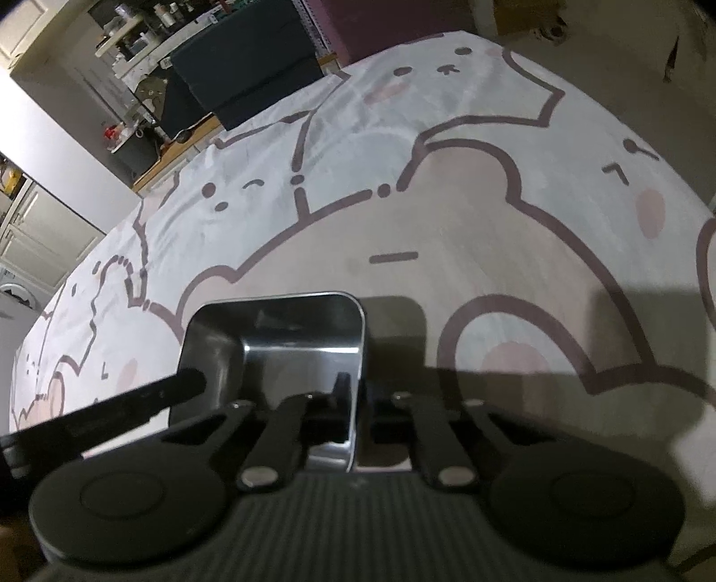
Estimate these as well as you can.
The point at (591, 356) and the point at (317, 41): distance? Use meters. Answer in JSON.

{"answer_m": 1.995}

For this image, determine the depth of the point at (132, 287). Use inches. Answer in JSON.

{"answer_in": 13.8}

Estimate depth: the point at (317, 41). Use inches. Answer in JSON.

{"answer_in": 56.3}

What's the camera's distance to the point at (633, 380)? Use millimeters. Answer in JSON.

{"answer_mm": 145}

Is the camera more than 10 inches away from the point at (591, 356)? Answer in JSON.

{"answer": false}

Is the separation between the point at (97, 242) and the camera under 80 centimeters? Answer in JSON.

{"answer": false}

